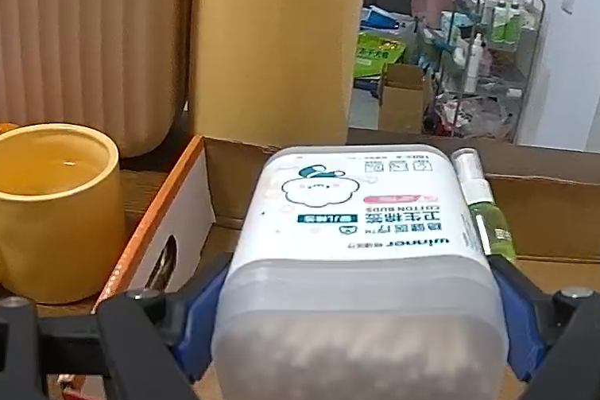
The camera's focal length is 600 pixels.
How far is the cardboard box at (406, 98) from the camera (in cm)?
221.6
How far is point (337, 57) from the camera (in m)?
0.469
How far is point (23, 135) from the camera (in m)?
0.342
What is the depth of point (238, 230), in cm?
41.1
